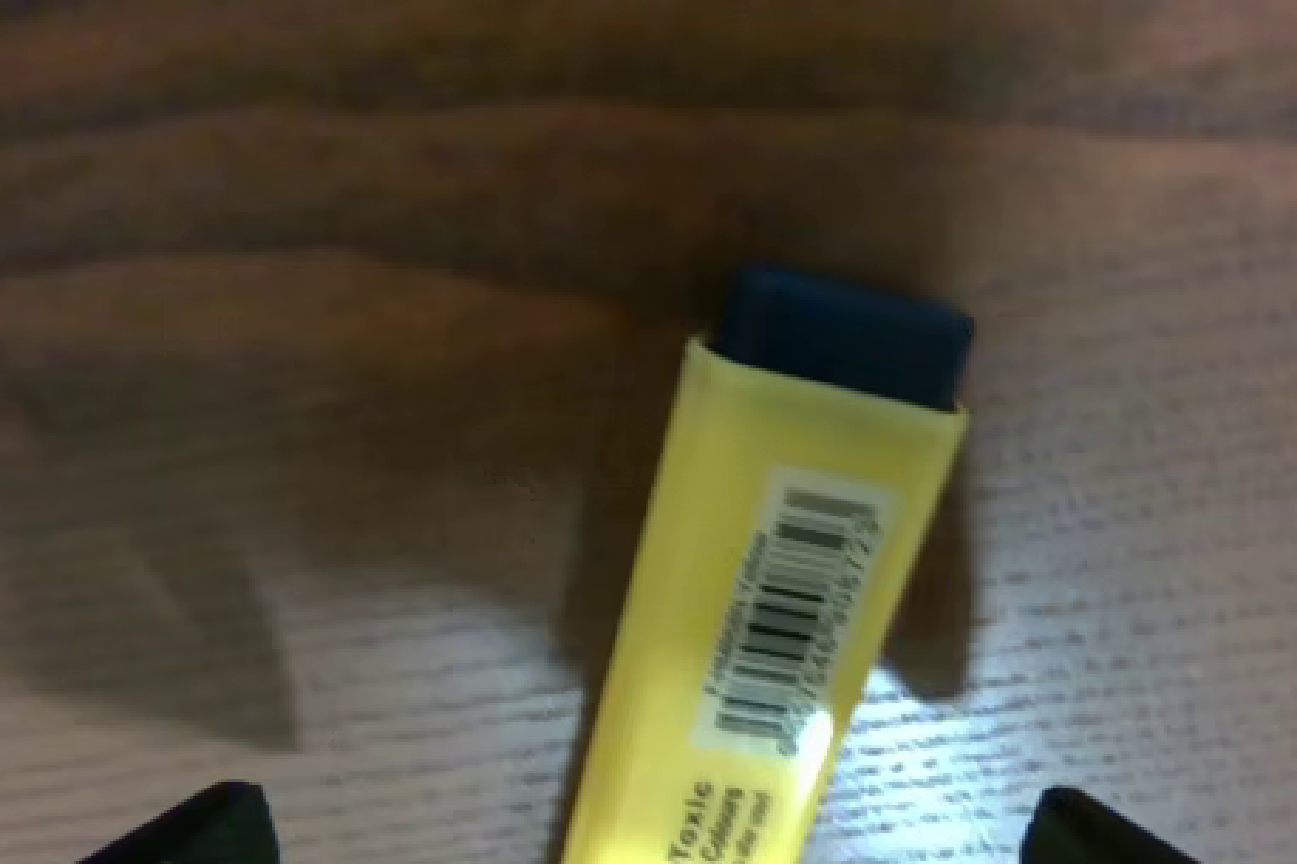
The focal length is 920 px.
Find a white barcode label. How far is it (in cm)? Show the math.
Pixel: (819, 528)
Edge pixels: (733, 598), (846, 634)
Span in the image = sqrt((846 - 733)**2 + (634 - 598)**2) = 119 px
Actual span ~ 1.1 cm
Distance = focal length * actual span / span in the image = 920 * 1.1 / 119 = 8.5 cm
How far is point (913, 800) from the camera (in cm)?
11.2
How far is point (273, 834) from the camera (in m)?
0.102
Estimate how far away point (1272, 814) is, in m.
0.115
